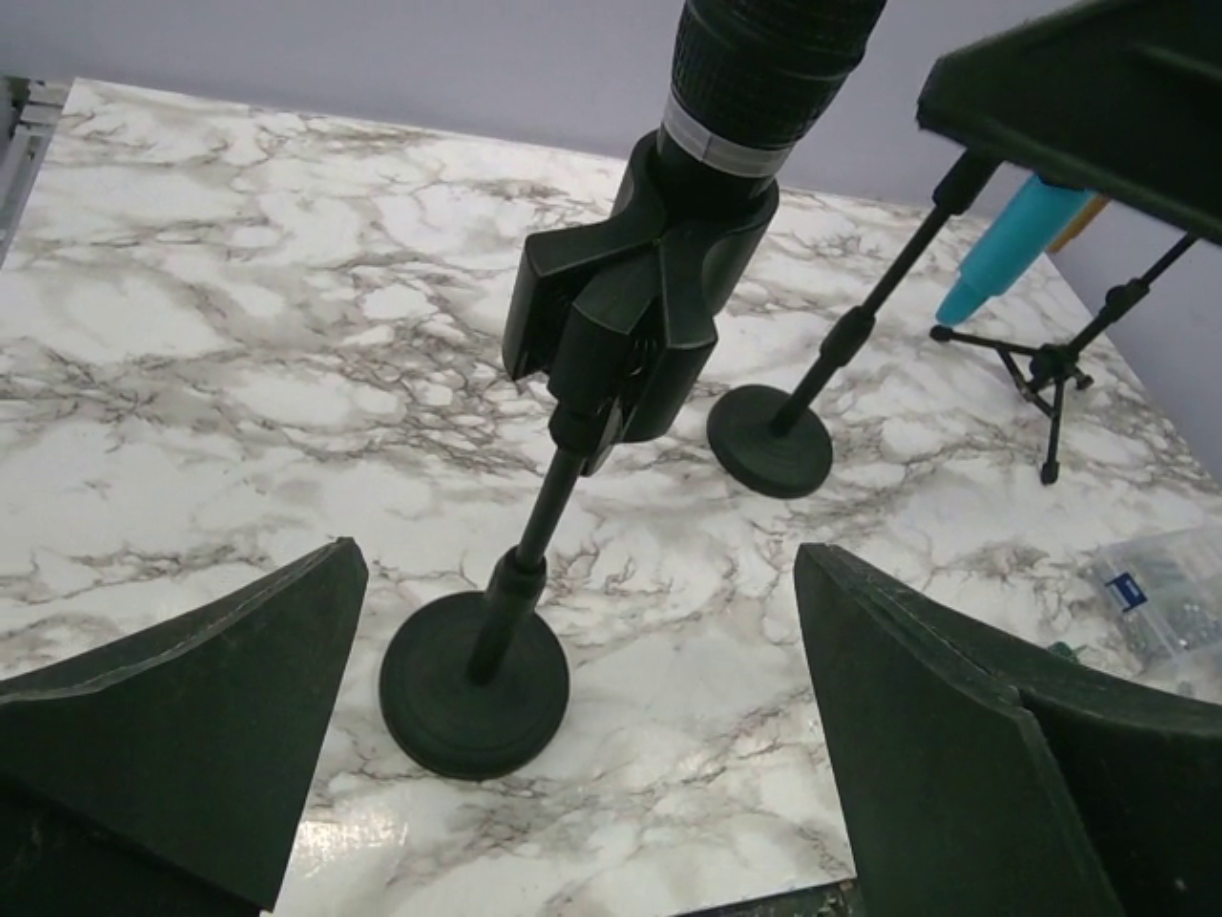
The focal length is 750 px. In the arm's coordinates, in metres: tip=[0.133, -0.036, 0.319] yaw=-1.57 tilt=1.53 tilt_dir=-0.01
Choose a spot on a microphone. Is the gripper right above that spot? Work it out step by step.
Microphone: pixel (764, 67)
Going straight down, the gripper lands at: (433, 853)
Error right in the image ~ 0.023 m
Error up in the image ~ 0.099 m
Image right, in the arm's axes = (cos(yaw), sin(yaw)) = (cos(-1.57), sin(-1.57)) = (0.001, -1.000)
Image up, in the arm's axes = (-sin(yaw), cos(yaw)) = (1.000, 0.001)
Move = error right * image right + error up * image up = 0.023 * (0.001, -1.000) + 0.099 * (1.000, 0.001) = (0.099, -0.023) m
Goal = tip + move = (0.133, -0.036) + (0.099, -0.023) = (0.232, -0.059) m
Distance to move = sqrt(0.099**2 + (-0.023)**2) = 0.102 m
Lined up (within 0.02 m)? 0.102 >= 0.02, so no
